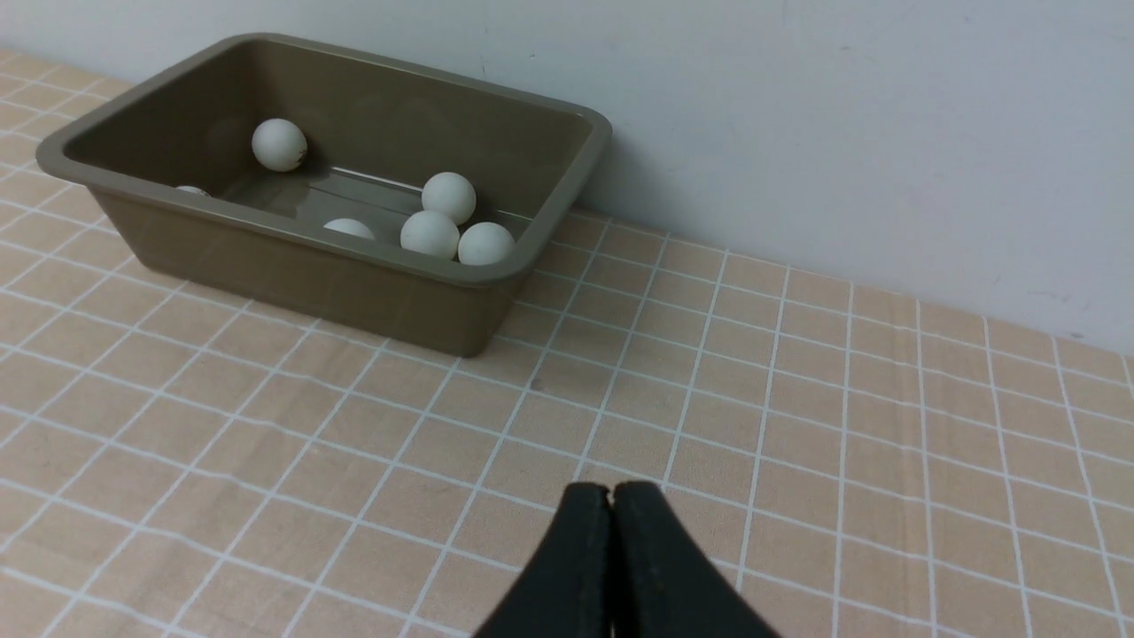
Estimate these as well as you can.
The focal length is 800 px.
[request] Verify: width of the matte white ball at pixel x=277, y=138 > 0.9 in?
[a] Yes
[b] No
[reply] a
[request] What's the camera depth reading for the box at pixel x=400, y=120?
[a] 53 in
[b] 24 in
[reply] b
